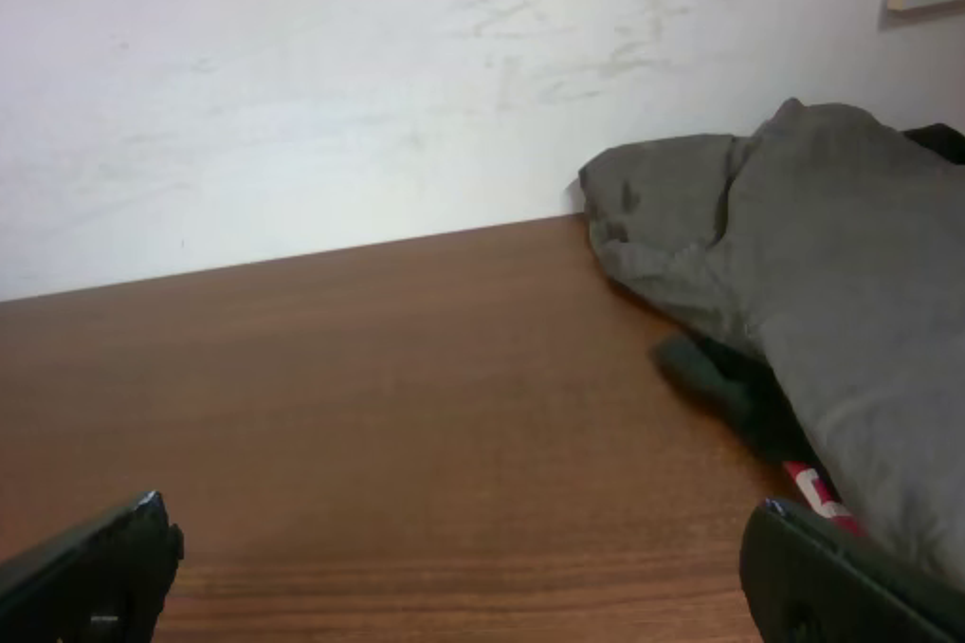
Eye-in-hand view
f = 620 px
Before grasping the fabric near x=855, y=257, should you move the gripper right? Yes
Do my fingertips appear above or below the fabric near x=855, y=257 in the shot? In the shot, the fingertips are below the fabric near x=855, y=257.
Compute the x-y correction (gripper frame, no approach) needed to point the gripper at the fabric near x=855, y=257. You'd move 9.3 inches right and 2.2 inches down.
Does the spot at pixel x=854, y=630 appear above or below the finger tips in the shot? In the shot, the spot at pixel x=854, y=630 is below the finger tips.
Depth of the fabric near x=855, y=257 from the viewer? That's 14.3 inches.
